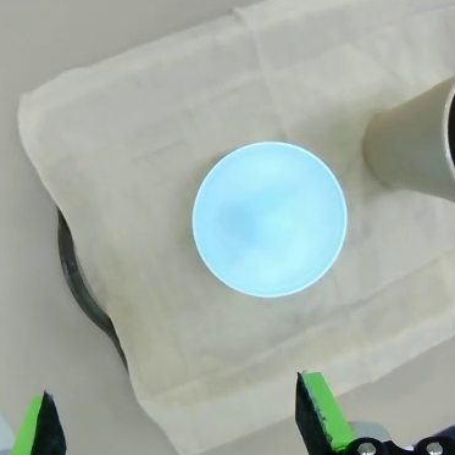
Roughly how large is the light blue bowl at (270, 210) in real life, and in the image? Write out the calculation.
Real span: about 11.4 cm
Edge pixels: (270, 142), (270, 297)
Span in pixels = 297 - 142 = 155 px
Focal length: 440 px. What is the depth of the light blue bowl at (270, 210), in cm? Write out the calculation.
Depth = focal length * real span / span in pixels = 440 * 11.4 / 155 = 32.4 cm
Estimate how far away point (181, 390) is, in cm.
38.3
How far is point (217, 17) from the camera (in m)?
0.351
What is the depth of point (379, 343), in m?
0.371
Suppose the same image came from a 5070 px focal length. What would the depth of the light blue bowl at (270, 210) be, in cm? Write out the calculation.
Depth = focal length * real span / span in pixels = 5070 * 11.4 / 155 = 372.9 cm
